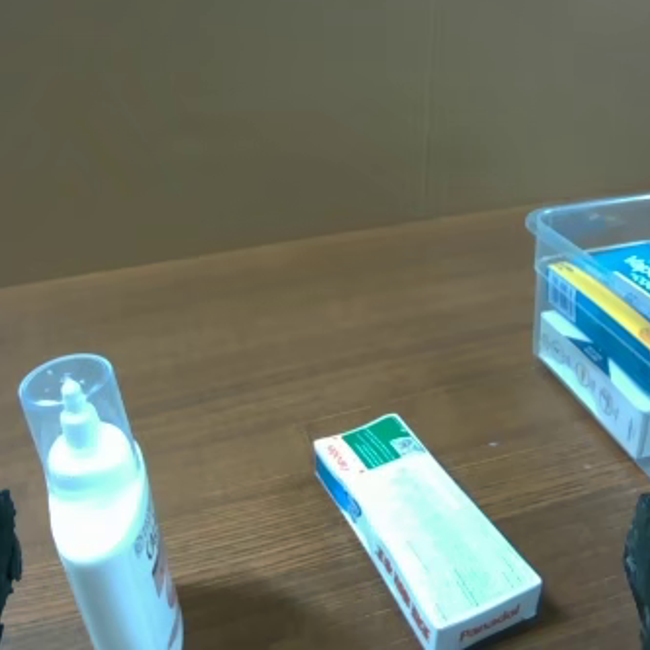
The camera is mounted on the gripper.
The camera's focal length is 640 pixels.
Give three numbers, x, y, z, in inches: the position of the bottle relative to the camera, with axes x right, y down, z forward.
(-2.8, 2.6, 7.8)
